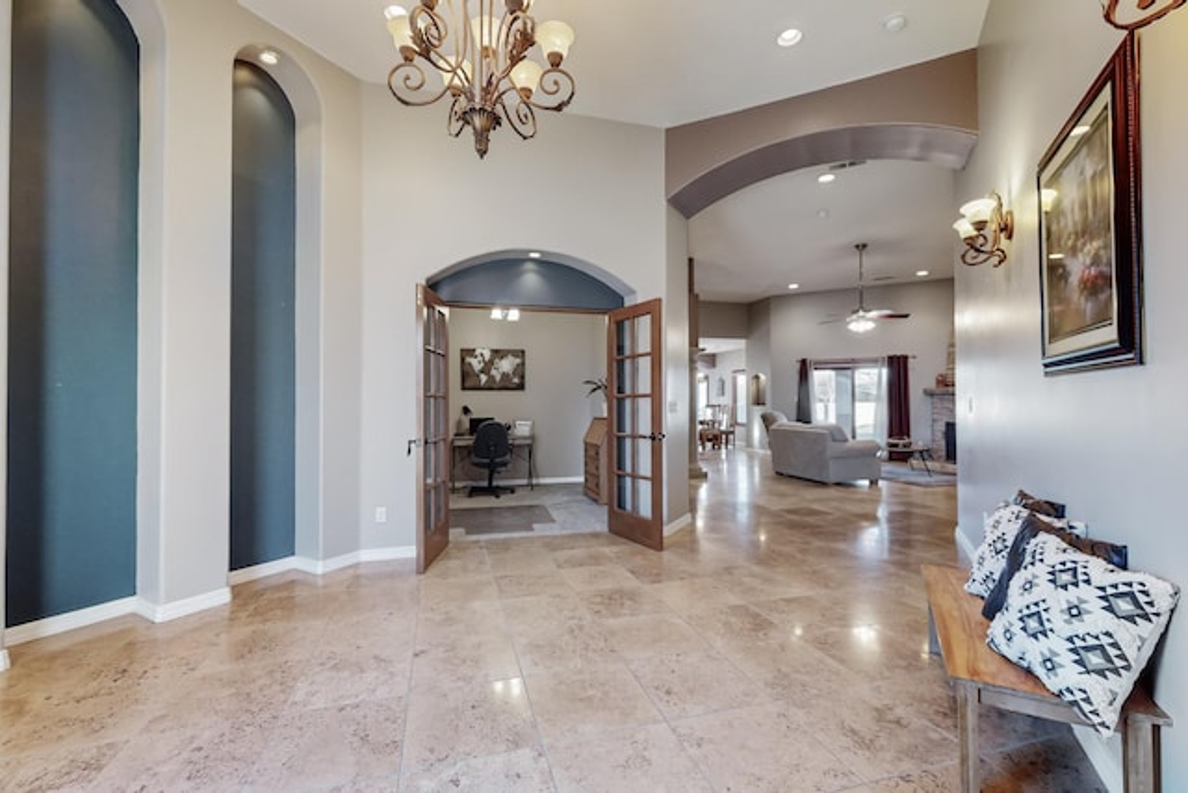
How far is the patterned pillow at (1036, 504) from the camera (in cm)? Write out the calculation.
Opposite edges: (1014, 496), (1066, 514)
Physical size ≈ 23.2 cm
Size in pixels = sqrt((1066 - 1014)^2 + (514 - 496)^2) = 55 px
Focal length ≈ 510 px
Depth = focal length * physical size / size in pixels = 510 * 23.2 / 55 = 215.1 cm
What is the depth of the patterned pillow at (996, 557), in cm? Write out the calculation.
Opposite edges: (1013, 503), (971, 594)
Physical size ≈ 41.8 cm
Size in pixels = sqrt((1013 - 971)^2 + (594 - 503)^2) = 100 px
Depth = focal length * physical size / size in pixels = 510 * 41.8 / 100 = 213.2 cm
